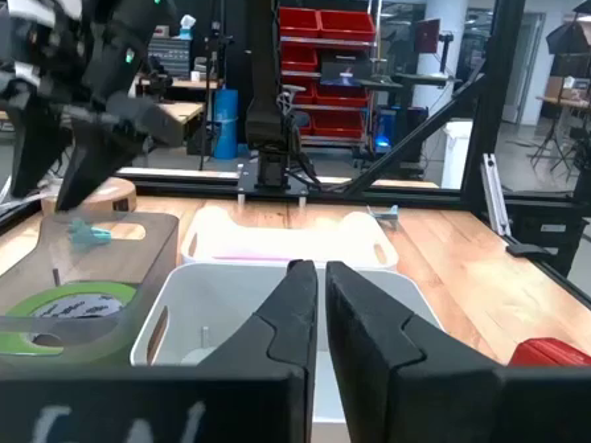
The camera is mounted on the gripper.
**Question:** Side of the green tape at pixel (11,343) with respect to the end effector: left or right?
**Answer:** left

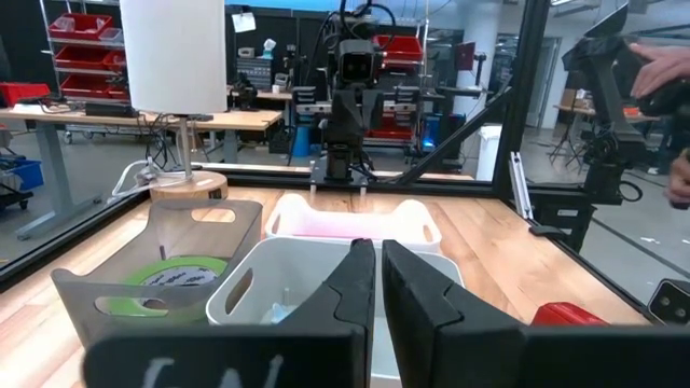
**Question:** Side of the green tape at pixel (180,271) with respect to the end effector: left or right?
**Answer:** left

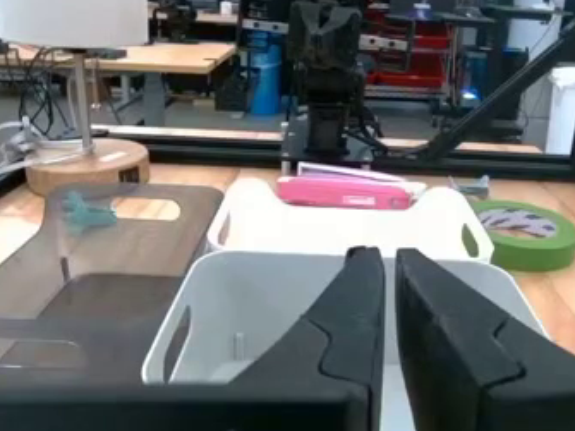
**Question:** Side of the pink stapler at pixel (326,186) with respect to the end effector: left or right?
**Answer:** left

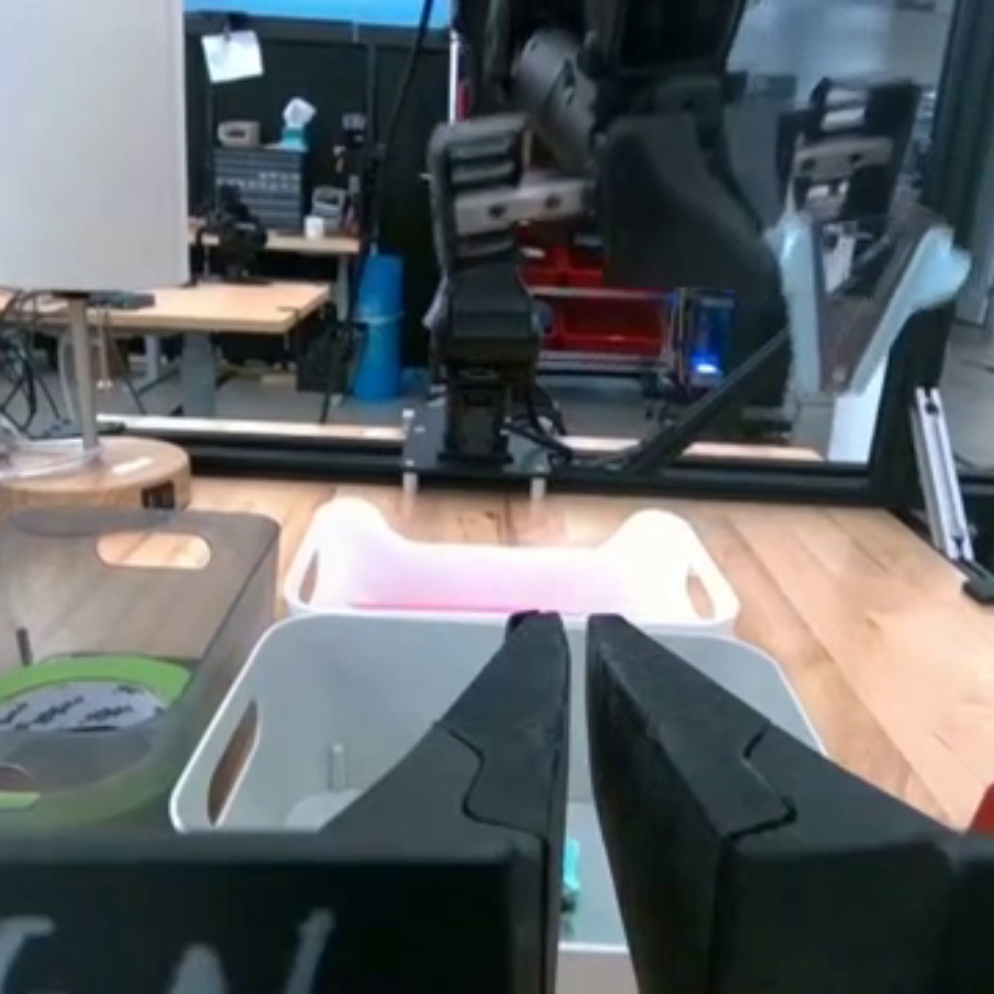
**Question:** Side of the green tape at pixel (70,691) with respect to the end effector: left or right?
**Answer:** left

